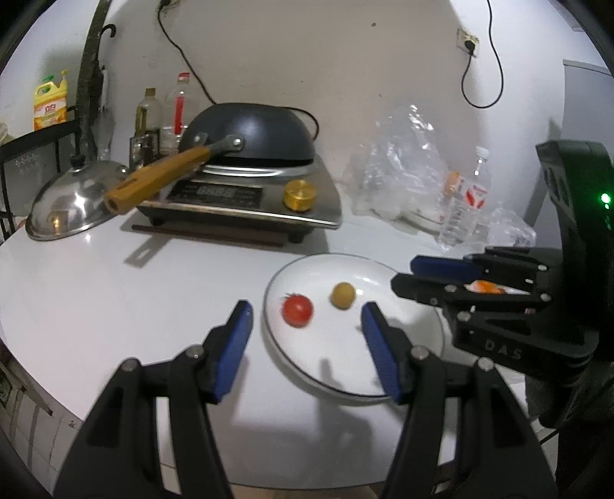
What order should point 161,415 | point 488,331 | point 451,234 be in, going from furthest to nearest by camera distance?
point 451,234
point 161,415
point 488,331

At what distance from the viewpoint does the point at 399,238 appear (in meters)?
0.432

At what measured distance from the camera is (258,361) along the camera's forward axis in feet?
0.581

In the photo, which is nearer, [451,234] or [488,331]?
[488,331]

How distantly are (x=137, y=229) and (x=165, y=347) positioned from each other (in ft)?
0.751

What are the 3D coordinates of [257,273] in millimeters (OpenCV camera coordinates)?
(-57, 30, 276)

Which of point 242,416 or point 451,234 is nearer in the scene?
point 242,416

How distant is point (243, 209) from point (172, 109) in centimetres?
43.8

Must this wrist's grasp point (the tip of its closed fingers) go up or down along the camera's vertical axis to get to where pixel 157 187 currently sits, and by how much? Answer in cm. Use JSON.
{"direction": "up", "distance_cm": 10.1}

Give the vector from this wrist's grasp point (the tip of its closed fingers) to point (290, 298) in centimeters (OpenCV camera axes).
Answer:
(-1.3, 1.0, 7.5)

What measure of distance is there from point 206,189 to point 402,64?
2.162ft

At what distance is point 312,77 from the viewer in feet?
1.751

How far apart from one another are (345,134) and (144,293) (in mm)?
634

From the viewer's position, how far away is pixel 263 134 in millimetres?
368

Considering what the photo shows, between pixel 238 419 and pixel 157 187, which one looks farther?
pixel 157 187

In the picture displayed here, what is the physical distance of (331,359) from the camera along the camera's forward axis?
0.183 metres

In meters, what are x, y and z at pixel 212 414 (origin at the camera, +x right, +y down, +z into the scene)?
(-0.066, 0.119, 0.128)

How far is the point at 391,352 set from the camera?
0.078 metres

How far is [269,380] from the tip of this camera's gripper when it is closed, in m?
0.083

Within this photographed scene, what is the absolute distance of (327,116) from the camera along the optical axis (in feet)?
1.955

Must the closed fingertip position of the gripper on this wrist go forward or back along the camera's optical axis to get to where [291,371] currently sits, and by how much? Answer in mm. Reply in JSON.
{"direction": "forward", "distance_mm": 44}

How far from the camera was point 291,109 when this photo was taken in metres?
0.586

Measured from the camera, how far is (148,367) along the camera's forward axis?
67 millimetres

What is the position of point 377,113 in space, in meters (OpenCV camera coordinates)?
(0.212, -0.394, 0.584)

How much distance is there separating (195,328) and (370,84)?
0.707 m

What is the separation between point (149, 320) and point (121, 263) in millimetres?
113

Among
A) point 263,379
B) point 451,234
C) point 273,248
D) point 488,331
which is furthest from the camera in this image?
point 451,234
